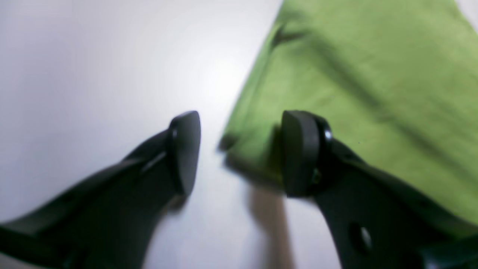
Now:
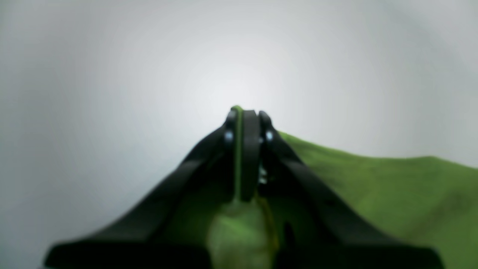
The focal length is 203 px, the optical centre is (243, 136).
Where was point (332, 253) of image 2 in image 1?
on the gripper
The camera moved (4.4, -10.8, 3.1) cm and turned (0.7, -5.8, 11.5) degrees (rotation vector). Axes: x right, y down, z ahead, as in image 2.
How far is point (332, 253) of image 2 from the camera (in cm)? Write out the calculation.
Same point in image 1: it moves with the camera, so can't triangulate
Estimated depth ≈ 3.9 cm
